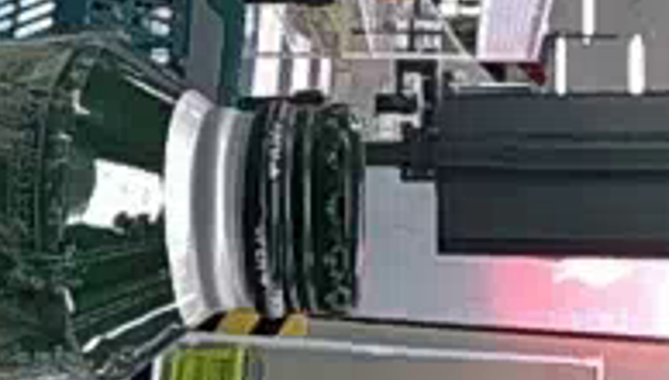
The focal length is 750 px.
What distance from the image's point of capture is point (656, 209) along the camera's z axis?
58.85 inches

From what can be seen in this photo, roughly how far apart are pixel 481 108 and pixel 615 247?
384 millimetres

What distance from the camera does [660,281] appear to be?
2.153 meters

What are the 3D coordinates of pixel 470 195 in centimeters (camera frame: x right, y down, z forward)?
(26.8, 1.2, 152.9)

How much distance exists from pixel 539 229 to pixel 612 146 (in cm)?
21.6

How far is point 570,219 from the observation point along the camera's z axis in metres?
1.528

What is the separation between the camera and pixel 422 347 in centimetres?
215.1

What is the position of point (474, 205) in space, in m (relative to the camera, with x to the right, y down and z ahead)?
(0.276, 0.033, 1.539)

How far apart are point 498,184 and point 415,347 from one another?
2.609ft

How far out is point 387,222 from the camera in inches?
91.09

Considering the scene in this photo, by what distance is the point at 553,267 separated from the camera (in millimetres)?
2205

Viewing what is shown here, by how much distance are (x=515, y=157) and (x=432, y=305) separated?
2.788 feet

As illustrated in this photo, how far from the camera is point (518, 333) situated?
2.166 m

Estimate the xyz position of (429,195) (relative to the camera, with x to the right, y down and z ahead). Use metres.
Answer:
(0.282, 0.018, 2.321)

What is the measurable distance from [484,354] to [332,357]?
0.448 m

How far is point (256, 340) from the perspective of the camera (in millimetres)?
1980

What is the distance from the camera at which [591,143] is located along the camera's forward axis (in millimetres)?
1452

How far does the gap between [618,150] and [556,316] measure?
0.855 metres
